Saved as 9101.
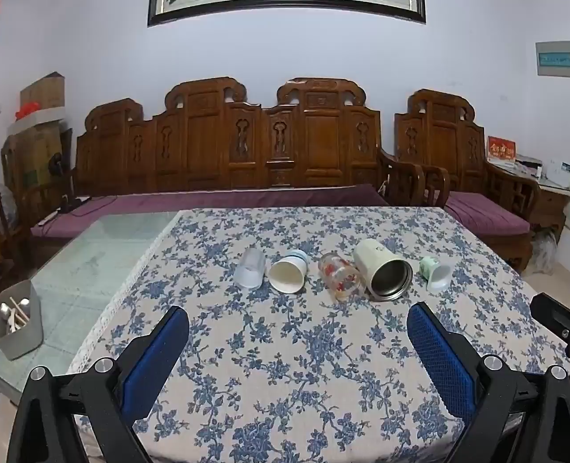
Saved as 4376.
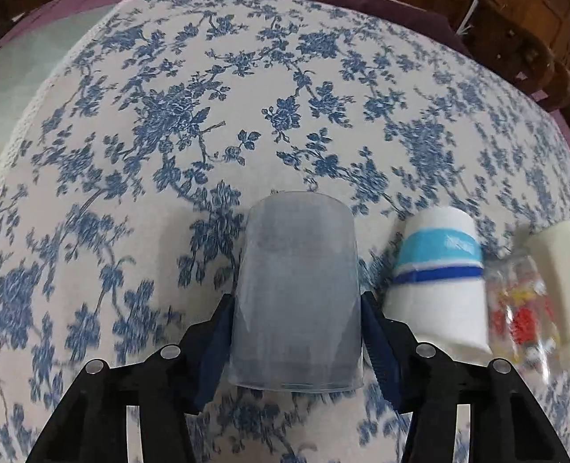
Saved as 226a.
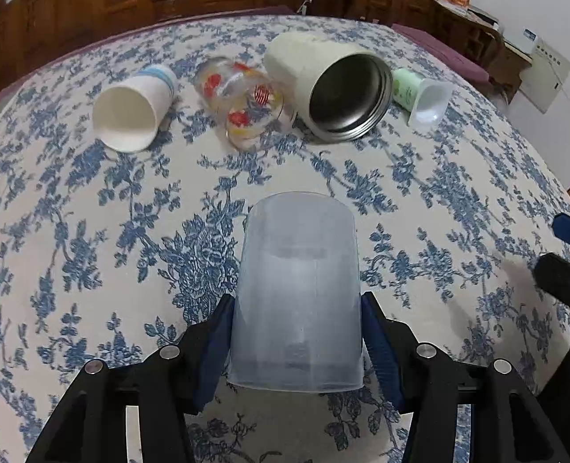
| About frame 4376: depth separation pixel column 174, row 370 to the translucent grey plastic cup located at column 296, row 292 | 0.028 m |
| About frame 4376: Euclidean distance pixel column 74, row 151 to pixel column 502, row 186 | 0.424 m |
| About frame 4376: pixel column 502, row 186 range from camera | 0.233 m |
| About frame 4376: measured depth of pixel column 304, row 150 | 0.199 m |
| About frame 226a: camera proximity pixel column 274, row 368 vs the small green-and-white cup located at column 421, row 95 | Pixel column 274, row 368 |
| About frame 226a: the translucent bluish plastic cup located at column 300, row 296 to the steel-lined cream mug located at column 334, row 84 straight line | 0.224 m |
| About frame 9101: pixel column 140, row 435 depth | 0.242 m |
